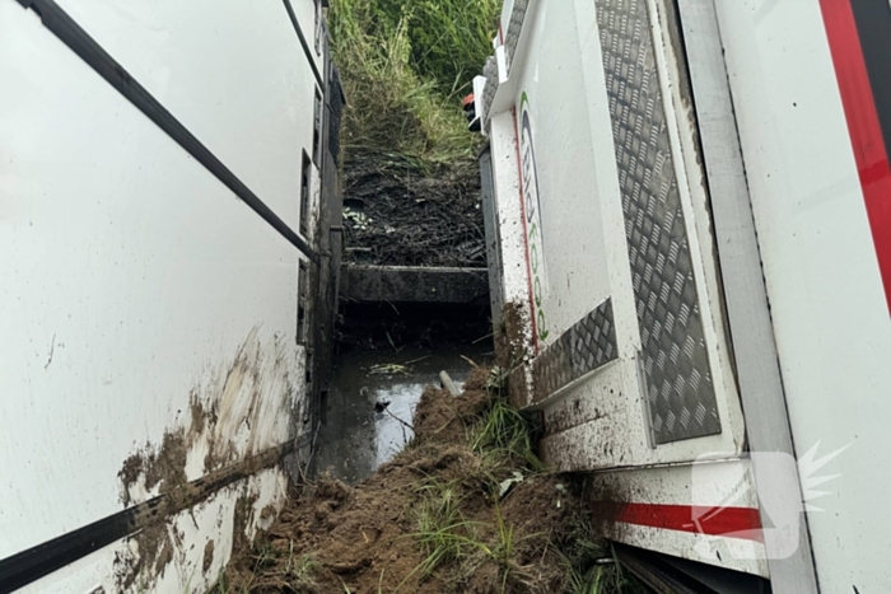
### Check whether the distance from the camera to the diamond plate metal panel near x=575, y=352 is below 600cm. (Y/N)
Y

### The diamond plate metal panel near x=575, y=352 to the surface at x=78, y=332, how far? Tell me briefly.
I'd say 169cm.

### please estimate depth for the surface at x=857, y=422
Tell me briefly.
Estimated at 164cm.

